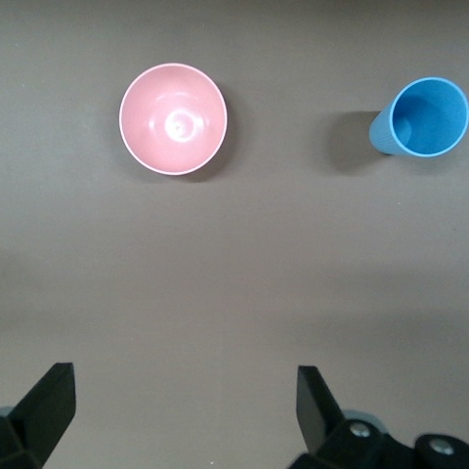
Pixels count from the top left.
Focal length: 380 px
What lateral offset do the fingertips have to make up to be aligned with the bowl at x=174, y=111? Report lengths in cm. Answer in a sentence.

The lateral offset of the bowl at x=174, y=111 from the gripper fingertips is 4.0 cm to the left.

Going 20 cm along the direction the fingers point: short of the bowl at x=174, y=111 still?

yes

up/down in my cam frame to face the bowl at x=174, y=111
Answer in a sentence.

To line up on the bowl at x=174, y=111, the camera view shows the gripper should go up.

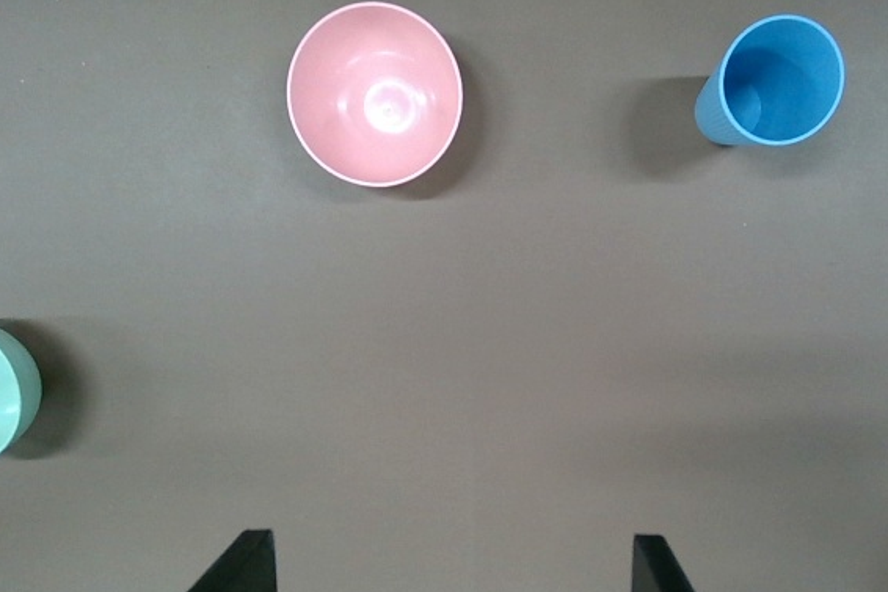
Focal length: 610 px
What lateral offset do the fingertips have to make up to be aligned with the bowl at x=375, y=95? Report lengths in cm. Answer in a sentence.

The lateral offset of the bowl at x=375, y=95 from the gripper fingertips is 8.8 cm to the left.

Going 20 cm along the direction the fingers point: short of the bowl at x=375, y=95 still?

yes

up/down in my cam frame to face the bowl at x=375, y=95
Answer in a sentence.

To line up on the bowl at x=375, y=95, the camera view shows the gripper should go up.

